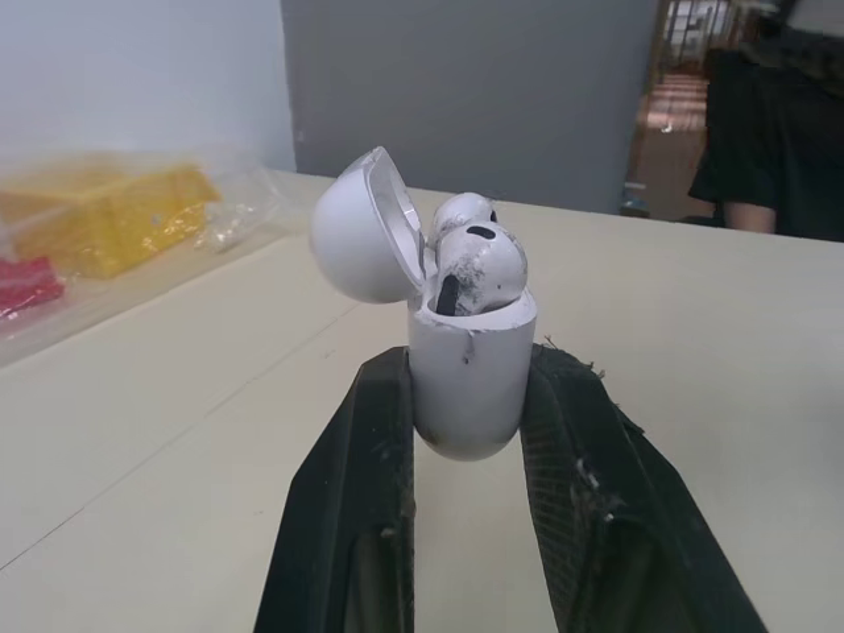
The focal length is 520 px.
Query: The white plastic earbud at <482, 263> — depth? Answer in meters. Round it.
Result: Close to 0.07 m.
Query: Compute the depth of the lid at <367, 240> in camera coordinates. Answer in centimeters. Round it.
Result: The lid at <367, 240> sits about 7 cm away.
